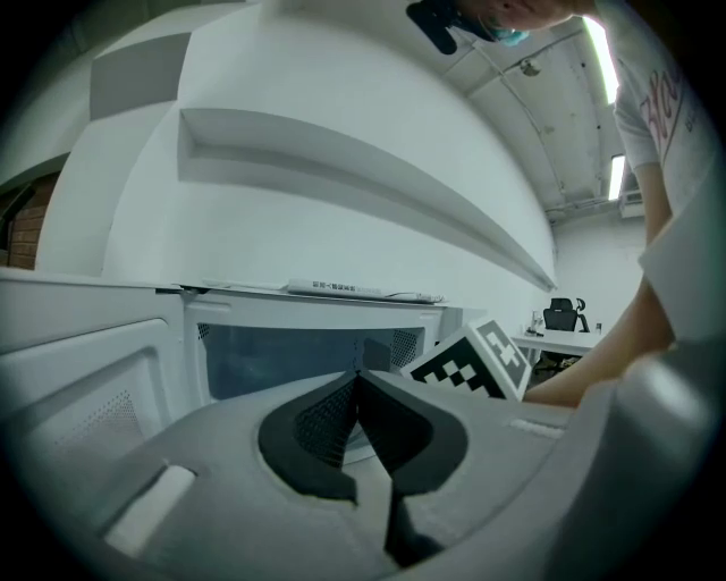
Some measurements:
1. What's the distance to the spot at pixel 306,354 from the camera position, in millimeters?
Close to 419 mm.
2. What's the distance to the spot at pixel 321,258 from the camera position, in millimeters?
Close to 519 mm.
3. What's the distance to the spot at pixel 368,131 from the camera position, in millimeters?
Close to 424 mm.
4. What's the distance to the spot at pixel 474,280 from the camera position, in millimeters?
Close to 906 mm.
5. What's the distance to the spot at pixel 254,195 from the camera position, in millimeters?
Close to 429 mm.
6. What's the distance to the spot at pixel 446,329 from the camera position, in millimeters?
Close to 255 mm.
